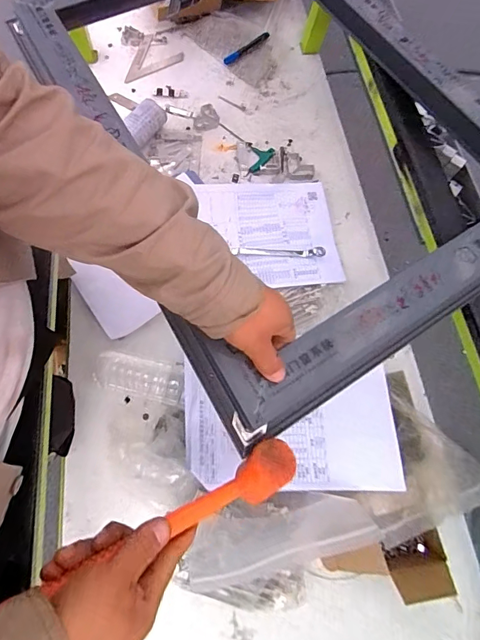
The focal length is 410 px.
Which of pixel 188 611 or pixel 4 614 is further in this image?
pixel 188 611

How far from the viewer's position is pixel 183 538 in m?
0.42

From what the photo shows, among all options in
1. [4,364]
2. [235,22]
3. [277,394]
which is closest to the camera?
[4,364]

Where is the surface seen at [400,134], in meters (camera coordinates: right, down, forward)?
(0.262, -0.307, 0.627)

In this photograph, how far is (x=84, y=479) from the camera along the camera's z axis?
0.68m

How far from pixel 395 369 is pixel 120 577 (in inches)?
22.12

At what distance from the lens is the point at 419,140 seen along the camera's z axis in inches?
25.42

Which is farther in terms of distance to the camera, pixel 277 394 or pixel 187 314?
pixel 277 394

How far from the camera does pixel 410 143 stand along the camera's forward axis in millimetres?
614

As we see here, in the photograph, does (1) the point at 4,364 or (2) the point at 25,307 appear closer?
(1) the point at 4,364

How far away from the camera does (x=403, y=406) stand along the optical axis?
69.2 centimetres

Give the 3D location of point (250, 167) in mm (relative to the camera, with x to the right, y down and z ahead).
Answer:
(23, -333, 822)

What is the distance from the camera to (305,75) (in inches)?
35.10

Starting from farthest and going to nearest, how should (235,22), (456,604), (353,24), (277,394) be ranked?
1. (235,22)
2. (456,604)
3. (353,24)
4. (277,394)

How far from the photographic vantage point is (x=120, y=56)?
2.787 ft

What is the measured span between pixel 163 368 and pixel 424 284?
419 millimetres

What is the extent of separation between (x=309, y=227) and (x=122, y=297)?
1.231ft

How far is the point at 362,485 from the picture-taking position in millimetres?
647

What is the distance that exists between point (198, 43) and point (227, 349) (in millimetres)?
830

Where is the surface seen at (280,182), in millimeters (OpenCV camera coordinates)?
(83, -293, 807)

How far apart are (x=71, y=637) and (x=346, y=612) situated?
0.47 m

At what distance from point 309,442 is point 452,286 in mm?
305

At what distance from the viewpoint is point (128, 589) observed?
14.01 inches
